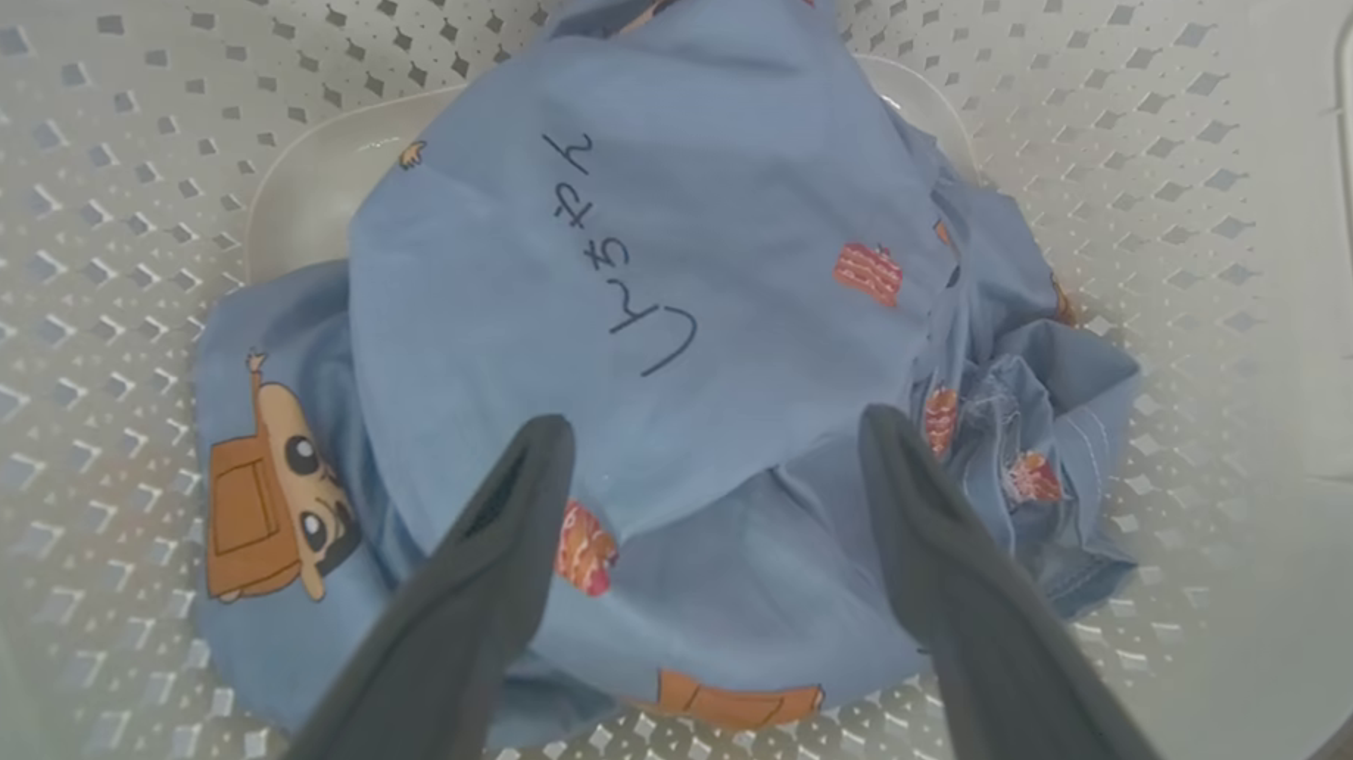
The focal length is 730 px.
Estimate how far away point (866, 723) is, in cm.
17.3
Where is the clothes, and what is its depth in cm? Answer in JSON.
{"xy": [680, 379], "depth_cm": 13.5}
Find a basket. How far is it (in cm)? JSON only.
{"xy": [165, 55], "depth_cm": 13.7}
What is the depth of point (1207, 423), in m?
0.19
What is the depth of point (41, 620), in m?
0.11
